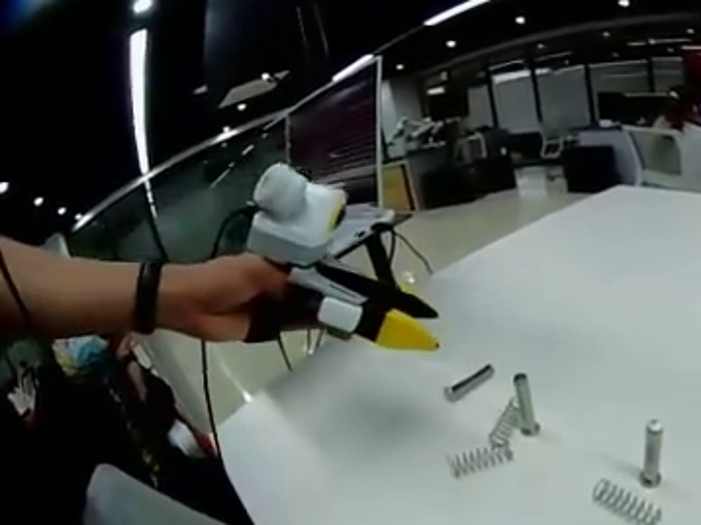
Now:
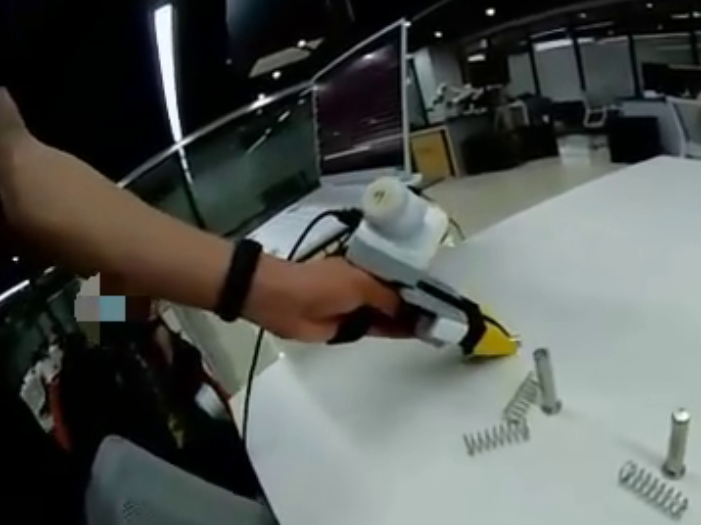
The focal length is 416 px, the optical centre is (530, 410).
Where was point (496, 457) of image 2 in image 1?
[480, 478]
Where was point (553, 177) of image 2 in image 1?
[511, 210]
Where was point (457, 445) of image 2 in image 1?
[442, 468]
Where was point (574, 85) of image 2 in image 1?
[531, 116]
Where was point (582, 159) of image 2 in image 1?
[539, 191]
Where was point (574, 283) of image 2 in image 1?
[542, 312]
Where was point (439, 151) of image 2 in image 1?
[400, 185]
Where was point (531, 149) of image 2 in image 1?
[490, 182]
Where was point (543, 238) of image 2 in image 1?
[509, 270]
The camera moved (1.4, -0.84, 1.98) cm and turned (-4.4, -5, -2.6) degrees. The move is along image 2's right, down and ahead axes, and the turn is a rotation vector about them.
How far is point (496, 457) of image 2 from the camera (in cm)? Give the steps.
Same point in image 1: (480, 478)
Lens distortion: small
Without the rotation = (480, 478) rotated by (4.4, 5, 2.6) degrees = (515, 444)
Disparity in x = 515 - 496 = 19 px
Pixels from centre = 515 - 530 = -15 px
Depth = (focal length * move right - pixels from centre * move ahead) / disparity = (416 * 1.4 - (-15) * 1.98) / 19 = (582.4 - (-29.7)) / 19 = 612.1 / 19 = 32.2 cm
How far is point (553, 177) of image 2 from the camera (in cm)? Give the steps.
Same point in image 1: (511, 210)
Lens distortion: too large to triangulate
Estimated depth ~ 377.6 cm
